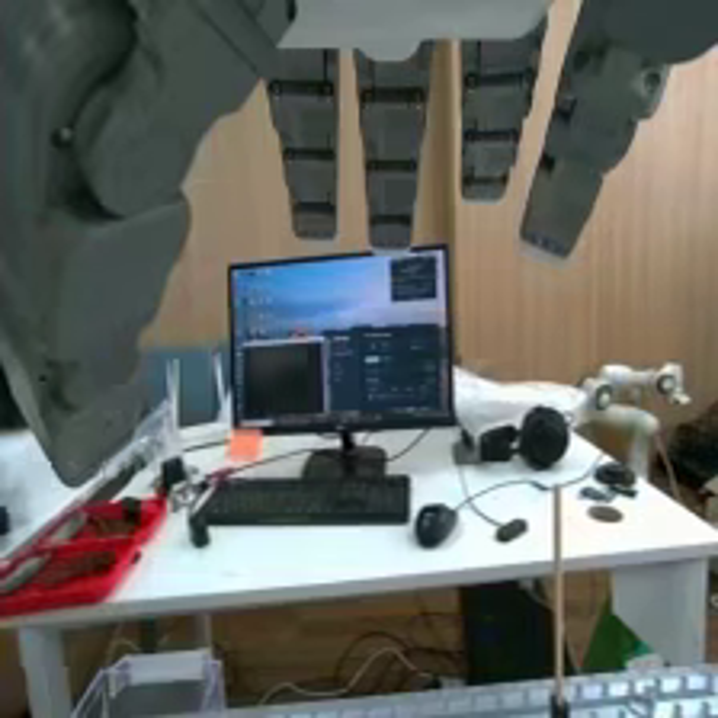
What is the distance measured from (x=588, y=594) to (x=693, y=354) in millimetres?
1539

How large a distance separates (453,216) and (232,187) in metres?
1.42

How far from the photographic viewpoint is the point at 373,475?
0.99 meters

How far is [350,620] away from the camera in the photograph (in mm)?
1888

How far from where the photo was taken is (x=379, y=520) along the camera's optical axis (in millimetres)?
848

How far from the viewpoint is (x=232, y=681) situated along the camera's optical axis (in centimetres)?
165.8

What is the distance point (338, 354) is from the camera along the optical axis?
1.06 meters

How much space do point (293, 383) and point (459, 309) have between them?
1770mm

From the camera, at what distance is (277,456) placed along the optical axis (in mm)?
1176

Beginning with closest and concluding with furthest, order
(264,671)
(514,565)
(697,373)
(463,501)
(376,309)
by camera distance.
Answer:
1. (514,565)
2. (463,501)
3. (376,309)
4. (264,671)
5. (697,373)

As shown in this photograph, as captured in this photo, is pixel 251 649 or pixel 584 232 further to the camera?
pixel 584 232

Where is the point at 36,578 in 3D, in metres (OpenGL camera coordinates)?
(-0.567, -0.289, -0.755)

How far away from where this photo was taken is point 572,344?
2.70m

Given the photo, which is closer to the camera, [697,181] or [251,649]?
[251,649]

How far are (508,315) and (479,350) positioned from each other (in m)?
0.24

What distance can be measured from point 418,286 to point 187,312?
7.334 feet

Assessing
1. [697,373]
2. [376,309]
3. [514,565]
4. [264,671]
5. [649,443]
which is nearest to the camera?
[514,565]

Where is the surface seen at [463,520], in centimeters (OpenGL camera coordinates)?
(18.9, -23.4, -83.4)

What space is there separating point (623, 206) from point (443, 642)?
2.19 metres

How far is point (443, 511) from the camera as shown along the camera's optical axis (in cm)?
78.9

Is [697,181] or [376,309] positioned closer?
[376,309]

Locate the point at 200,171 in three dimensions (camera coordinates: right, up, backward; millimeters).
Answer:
(-1053, 905, -2819)

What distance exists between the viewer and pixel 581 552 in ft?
2.35
